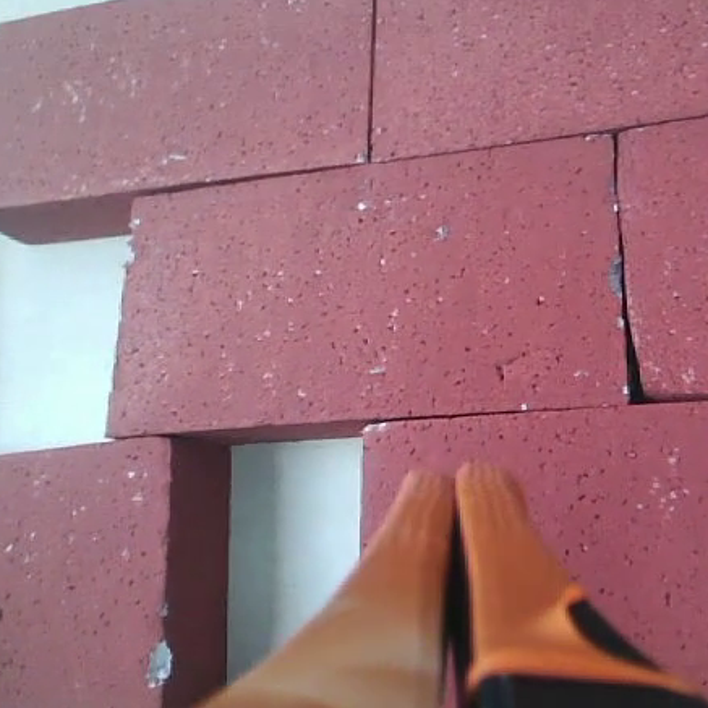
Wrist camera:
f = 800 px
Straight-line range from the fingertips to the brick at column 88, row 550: 29.7 centimetres.
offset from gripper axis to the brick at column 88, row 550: Left: 16.3 centimetres, down: 15.0 centimetres.
